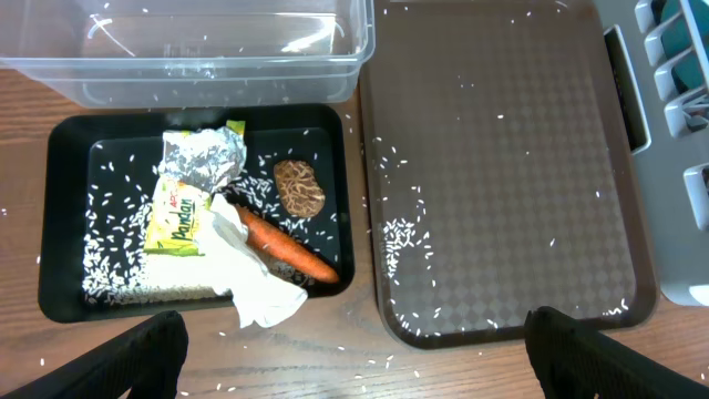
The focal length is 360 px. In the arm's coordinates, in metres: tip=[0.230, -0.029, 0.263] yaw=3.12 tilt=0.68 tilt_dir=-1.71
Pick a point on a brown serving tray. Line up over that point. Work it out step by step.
Brown serving tray: pixel (495, 129)
Going straight down, the gripper lands at: (329, 292)
Gap right in the image ~ 0.183 m
Gap up in the image ~ 0.180 m
Image right, in the arm's axes = (cos(yaw), sin(yaw)) = (cos(3.12), sin(3.12)) = (-1.000, 0.022)
Image up, in the arm's axes = (-sin(yaw), cos(yaw)) = (-0.022, -1.000)
Move = gap right * image right + gap up * image up = 0.183 * (-1.000, 0.022) + 0.180 * (-0.022, -1.000) = (-0.187, -0.176) m
Target = tip + move = (0.230, -0.029) + (-0.187, -0.176) = (0.043, -0.205) m
Length of the move = sqrt((-0.187)**2 + (-0.176)**2) = 0.257 m
Lined up before the move (within 0.02 m)? 0.257 >= 0.02, so no
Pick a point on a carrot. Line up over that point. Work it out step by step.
Carrot: pixel (269, 239)
Going straight down, the gripper lands at: (329, 292)
Gap right in the image ~ -0.058 m
Gap up in the image ~ 0.048 m
Image right, in the arm's axes = (cos(yaw), sin(yaw)) = (cos(3.12), sin(3.12)) = (-1.000, 0.022)
Image up, in the arm's axes = (-sin(yaw), cos(yaw)) = (-0.022, -1.000)
Move = gap right * image right + gap up * image up = -0.058 * (-1.000, 0.022) + 0.048 * (-0.022, -1.000) = (0.057, -0.049) m
Target = tip + move = (0.230, -0.029) + (0.057, -0.049) = (0.287, -0.078) m
Length of the move = sqrt(0.057**2 + (-0.049)**2) = 0.075 m
Lined up before the move (within 0.02 m)? 0.075 >= 0.02, so no
